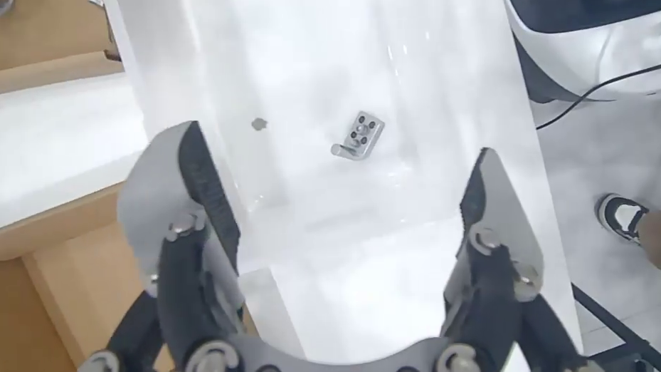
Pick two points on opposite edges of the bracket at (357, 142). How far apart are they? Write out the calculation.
Actual size ≈ 4.6 cm
Edge pixels: (344, 158), (377, 118)
Size in the image = √((377 − 344)² + (158 − 118)²) = 52 px
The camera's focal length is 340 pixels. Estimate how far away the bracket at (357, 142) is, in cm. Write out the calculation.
Distance = focal length × actual size ÷ size in the image = 340 × 4.6 ÷ 52 = 30.1 cm
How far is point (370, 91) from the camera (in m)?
0.30
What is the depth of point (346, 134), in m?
0.31
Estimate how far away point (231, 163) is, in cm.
31.0
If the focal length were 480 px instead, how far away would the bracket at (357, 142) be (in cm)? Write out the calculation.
Distance = focal length × actual size ÷ size in the image = 480 × 4.6 ÷ 52 = 42.5 cm
